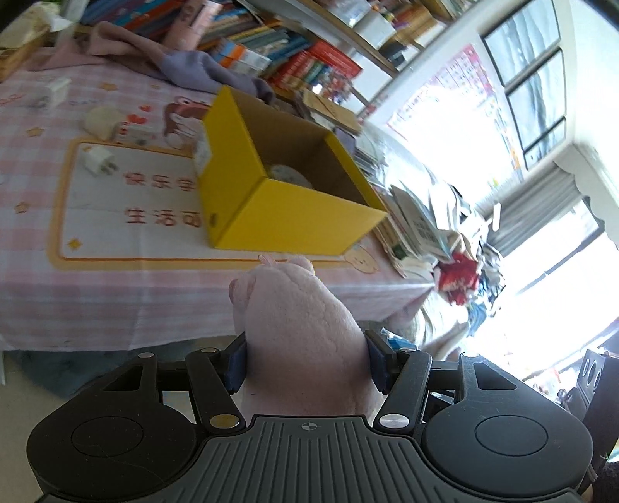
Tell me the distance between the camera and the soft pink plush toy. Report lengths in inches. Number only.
4.6

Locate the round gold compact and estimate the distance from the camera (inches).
No round gold compact in view.

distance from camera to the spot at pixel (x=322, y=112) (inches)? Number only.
26.4

